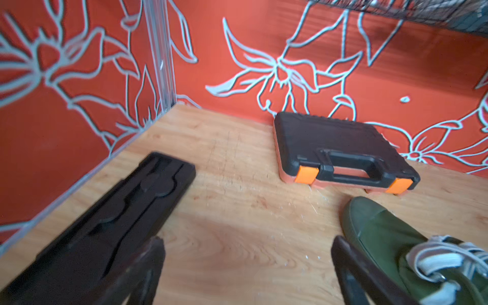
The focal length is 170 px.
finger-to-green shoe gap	23.2 cm
